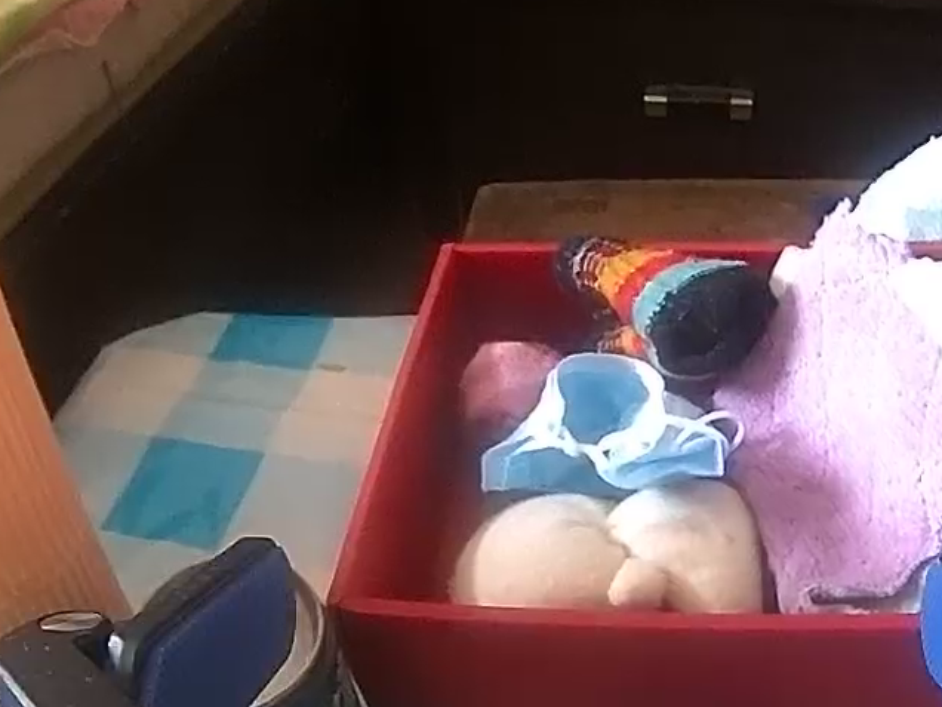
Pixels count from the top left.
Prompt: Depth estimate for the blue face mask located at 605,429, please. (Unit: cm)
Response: Measured from the camera, the blue face mask located at 605,429 is 36.1cm away.

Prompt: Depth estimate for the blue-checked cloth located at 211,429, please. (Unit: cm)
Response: Measured from the camera, the blue-checked cloth located at 211,429 is 45.0cm away.

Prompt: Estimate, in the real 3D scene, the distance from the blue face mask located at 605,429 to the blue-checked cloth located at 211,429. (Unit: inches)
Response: The blue face mask located at 605,429 and the blue-checked cloth located at 211,429 are 7.5in apart.

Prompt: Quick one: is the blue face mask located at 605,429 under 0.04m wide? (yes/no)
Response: no

